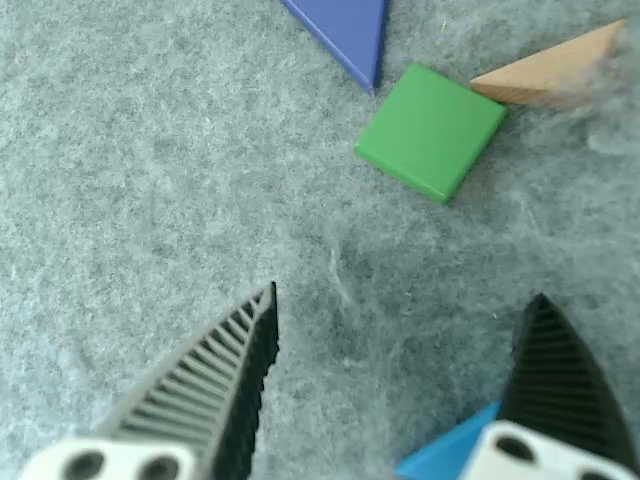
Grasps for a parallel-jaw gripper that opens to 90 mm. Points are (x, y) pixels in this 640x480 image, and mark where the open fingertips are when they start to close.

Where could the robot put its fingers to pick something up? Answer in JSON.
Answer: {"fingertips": [[393, 259], [489, 16]]}

